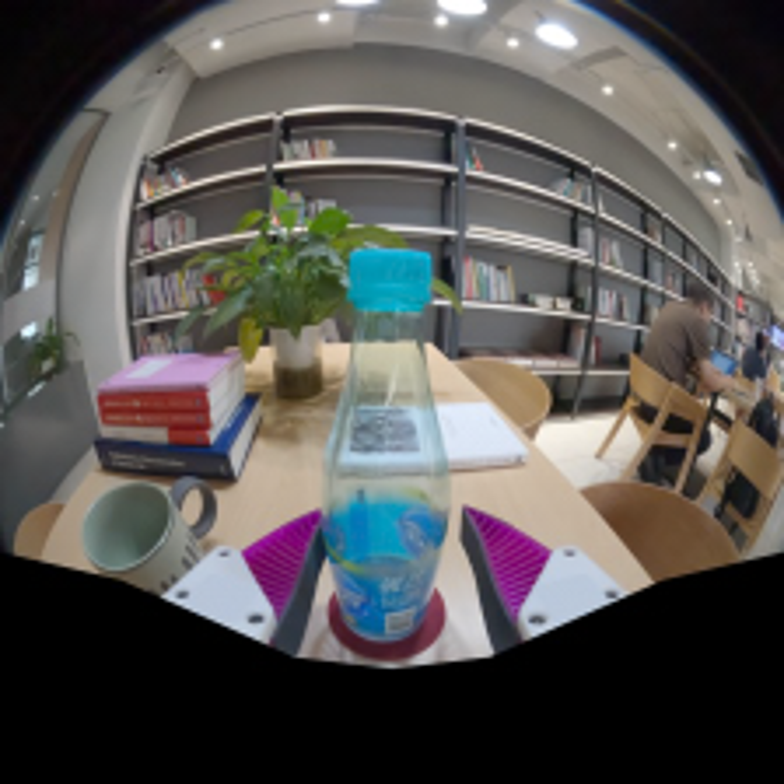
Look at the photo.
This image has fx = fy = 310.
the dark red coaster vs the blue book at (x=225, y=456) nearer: The dark red coaster
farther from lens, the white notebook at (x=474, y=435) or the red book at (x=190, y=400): The white notebook
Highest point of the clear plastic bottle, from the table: 22.7 centimeters
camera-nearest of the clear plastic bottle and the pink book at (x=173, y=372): The clear plastic bottle
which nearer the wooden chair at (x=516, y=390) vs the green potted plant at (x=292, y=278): The green potted plant
